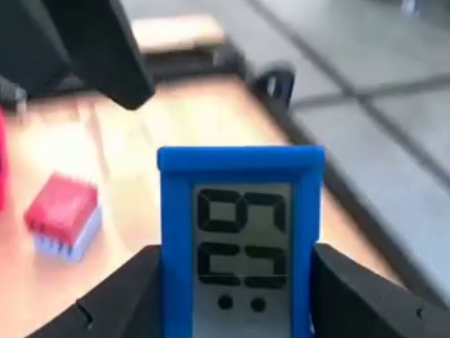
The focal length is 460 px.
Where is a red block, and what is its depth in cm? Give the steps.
Pixel: (66, 202)
Edge pixels: (44, 235), (79, 180)
Span in the image = sqrt((79 - 44)^2 + (235 - 180)^2) = 65 px
True span: about 5.9 cm
Distance from the camera = focal length * true span / span in the image = 460 * 5.9 / 65 = 41.8 cm
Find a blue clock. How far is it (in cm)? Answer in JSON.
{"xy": [242, 190], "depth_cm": 10.0}
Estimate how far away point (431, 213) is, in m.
1.75
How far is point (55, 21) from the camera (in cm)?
16.0
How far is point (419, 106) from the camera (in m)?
2.29
